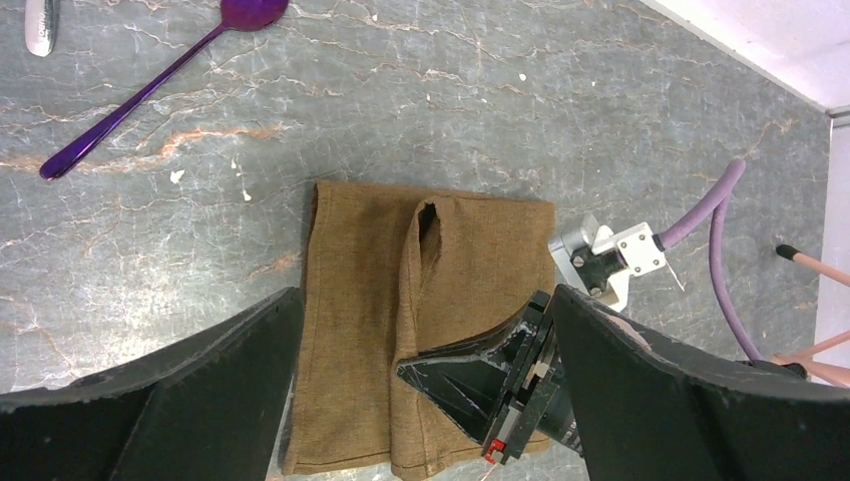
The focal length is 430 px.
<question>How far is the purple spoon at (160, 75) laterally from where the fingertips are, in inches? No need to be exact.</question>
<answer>left: 7 in</answer>
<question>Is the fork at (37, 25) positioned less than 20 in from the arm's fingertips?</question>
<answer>yes</answer>
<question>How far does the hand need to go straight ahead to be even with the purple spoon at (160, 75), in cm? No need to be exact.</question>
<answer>about 20 cm</answer>
